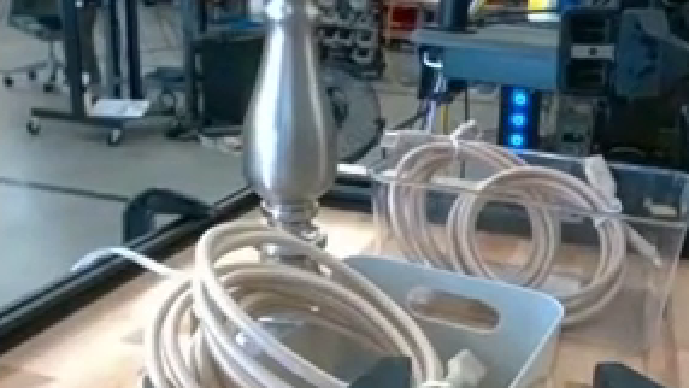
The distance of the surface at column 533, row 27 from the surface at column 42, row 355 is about 1.0 m.
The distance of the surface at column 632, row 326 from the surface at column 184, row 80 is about 4.8 m.
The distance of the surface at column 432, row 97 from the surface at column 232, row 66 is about 3.8 m.
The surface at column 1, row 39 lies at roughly 6.4 m from the camera.
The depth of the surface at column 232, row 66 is 5.0 m.
